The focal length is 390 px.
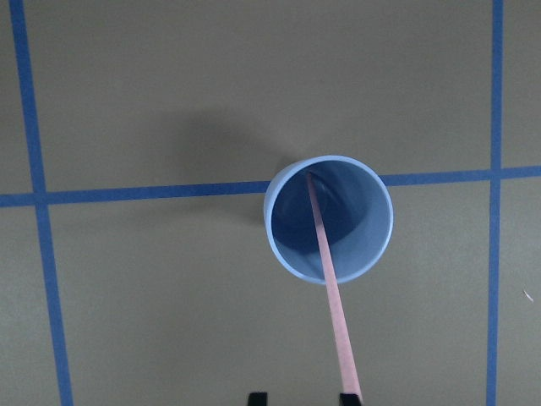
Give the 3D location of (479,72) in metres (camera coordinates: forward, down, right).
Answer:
(0.344, -0.114, 0.183)

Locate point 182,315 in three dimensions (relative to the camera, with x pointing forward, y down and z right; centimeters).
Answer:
(34.1, 9.9, -7.8)

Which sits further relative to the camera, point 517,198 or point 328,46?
point 517,198

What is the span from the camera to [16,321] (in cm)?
32.6

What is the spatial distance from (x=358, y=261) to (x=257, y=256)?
11.3 centimetres

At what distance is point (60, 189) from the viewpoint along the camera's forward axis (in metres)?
0.32

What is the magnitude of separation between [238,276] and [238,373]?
0.09m

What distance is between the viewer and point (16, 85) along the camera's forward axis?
0.998ft

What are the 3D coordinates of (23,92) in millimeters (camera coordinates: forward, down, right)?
(305, -86, -195)

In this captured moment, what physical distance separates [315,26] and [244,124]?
0.10m

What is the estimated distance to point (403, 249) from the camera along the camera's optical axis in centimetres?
35.7

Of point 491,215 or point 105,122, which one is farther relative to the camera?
point 491,215

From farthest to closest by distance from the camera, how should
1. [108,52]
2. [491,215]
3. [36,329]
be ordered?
1. [491,215]
2. [36,329]
3. [108,52]

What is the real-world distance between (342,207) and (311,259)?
0.06 meters

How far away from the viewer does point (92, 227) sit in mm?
324

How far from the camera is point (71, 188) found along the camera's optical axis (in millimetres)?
318

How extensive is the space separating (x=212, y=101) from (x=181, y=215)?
0.10 metres

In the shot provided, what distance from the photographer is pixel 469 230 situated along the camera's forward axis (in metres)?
0.36

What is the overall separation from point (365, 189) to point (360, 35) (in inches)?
5.82

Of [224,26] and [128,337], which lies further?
[128,337]

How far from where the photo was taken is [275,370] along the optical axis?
35.7cm

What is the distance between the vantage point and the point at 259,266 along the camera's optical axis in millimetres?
344

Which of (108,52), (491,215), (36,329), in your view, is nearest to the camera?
(108,52)
